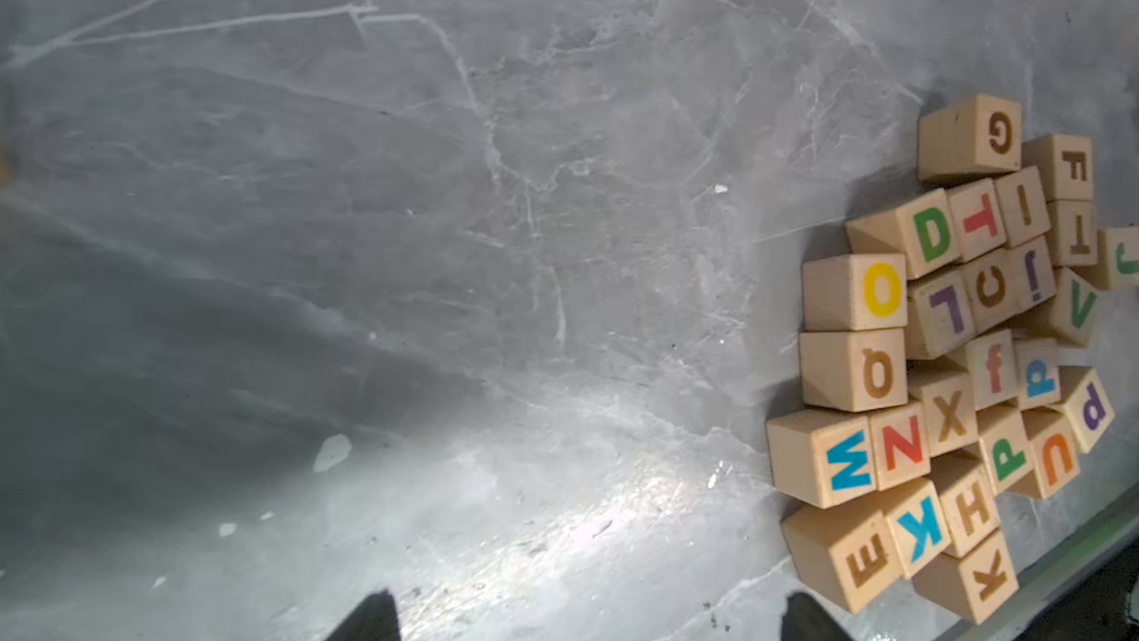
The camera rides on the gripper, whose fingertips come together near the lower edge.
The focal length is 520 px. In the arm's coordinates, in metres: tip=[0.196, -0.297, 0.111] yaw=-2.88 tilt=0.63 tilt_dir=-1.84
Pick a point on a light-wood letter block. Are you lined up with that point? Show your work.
Light-wood letter block: at (968, 134)
Going straight down, the gripper lands at: (504, 492)
Gap right in the picture ≈ 0.204 m
Gap up in the picture ≈ 0.140 m
Picture right, in the arm's axes = (cos(yaw), sin(yaw)) = (cos(-2.88), sin(-2.88)) = (-0.966, -0.259)
Picture up, in the arm's axes = (-sin(yaw), cos(yaw)) = (0.259, -0.966)
Move = gap right · picture right + gap up · picture up = 0.204 · (-0.966, -0.259) + 0.140 · (0.259, -0.966) = (-0.161, -0.188) m
Target = tip + move = (0.196, -0.297) + (-0.161, -0.188) = (0.035, -0.485) m
Distance to move = √((-0.161)² + (-0.188)²) = 0.248 m
Lined up (within 0.02 m)? 0.248 ≥ 0.02, so no
